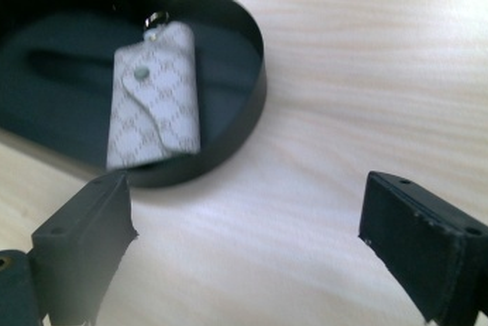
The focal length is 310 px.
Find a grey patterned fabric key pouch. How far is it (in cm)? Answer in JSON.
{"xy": [155, 126], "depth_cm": 18.7}
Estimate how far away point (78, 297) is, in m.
0.07
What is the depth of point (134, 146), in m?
0.19
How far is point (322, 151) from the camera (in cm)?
18.5
